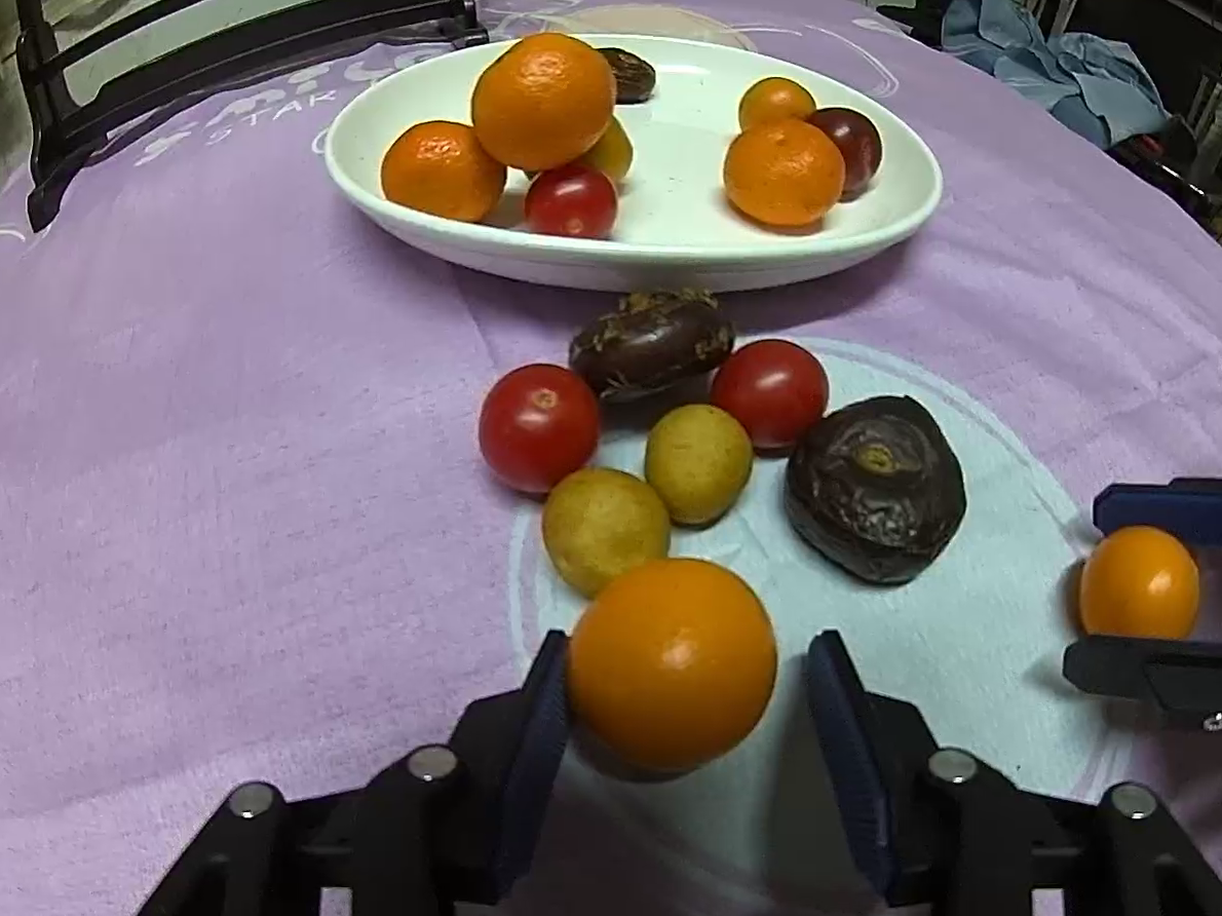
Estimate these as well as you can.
Input: Suppose the robot wants the purple cloth near 190,529 dead centre in its view. Should it rotate the camera right or left?
Output: Left.
Input: If air were blown at the purple cloth near 190,529 from the photo's middle outward, which way would the purple cloth near 190,529 be pushed, right or left?
Output: Left.
